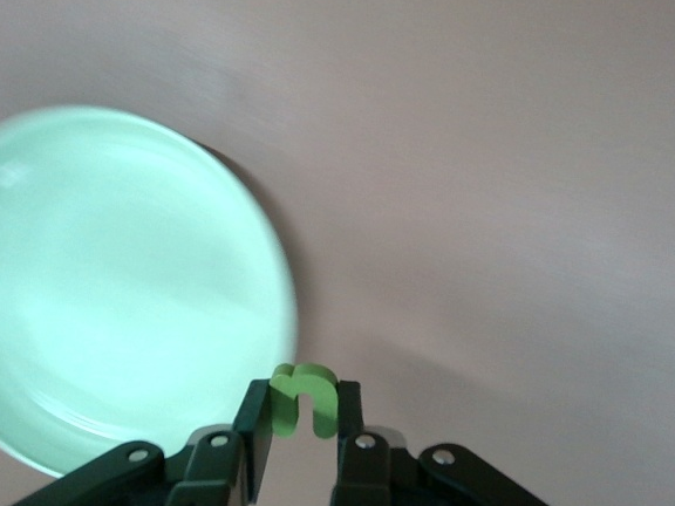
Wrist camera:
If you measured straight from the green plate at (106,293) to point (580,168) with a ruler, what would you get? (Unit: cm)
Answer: Estimated: 26.0 centimetres.
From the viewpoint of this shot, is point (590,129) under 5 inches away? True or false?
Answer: False
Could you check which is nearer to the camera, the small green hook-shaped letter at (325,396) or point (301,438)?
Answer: The small green hook-shaped letter at (325,396) is closer.
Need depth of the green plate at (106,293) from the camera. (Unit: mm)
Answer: Somewhere near 249 millimetres.
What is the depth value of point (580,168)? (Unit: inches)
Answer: Maybe 9.0 inches.
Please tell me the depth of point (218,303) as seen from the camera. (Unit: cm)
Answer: Depth: 24.5 centimetres.
